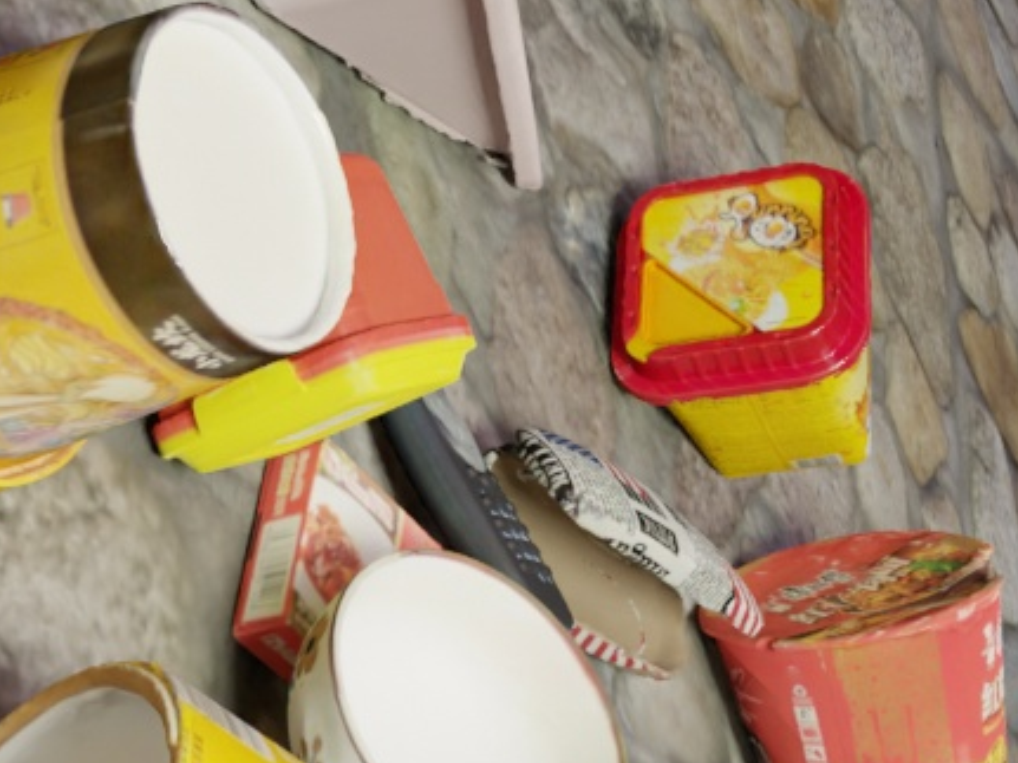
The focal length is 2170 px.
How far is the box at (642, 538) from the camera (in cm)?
86.0
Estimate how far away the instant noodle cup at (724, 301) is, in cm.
99.6
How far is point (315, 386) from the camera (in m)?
0.637
